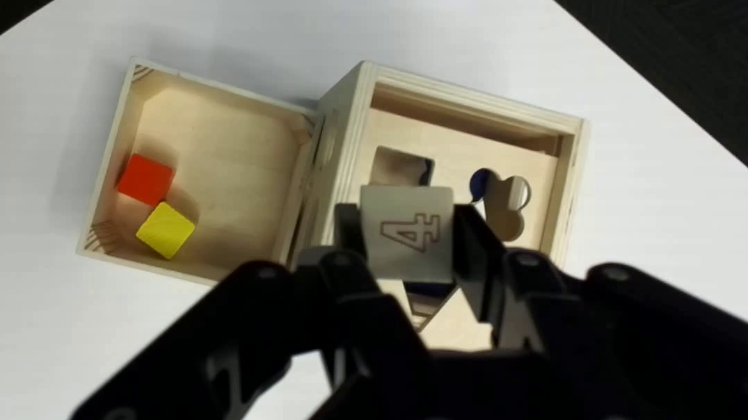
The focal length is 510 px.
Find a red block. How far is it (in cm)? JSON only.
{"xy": [145, 178], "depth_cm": 35.9}
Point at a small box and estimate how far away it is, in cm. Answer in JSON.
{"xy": [236, 156], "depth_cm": 40.0}
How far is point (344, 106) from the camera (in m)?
0.290
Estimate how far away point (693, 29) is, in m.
1.383
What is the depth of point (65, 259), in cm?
38.6
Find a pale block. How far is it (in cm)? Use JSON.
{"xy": [406, 266], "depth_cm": 16.2}
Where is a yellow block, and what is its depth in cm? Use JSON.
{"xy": [165, 230], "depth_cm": 36.1}
